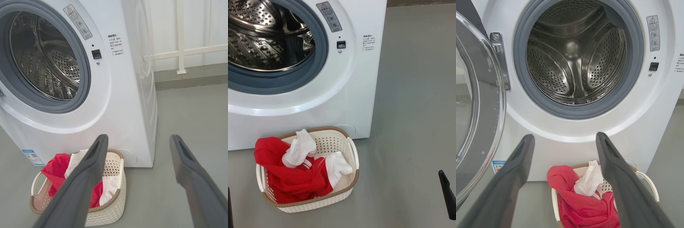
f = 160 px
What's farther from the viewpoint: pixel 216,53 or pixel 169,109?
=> Pixel 216,53.
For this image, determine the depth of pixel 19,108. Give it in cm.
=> Approx. 59.2 cm.
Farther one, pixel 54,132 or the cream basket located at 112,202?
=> Pixel 54,132.
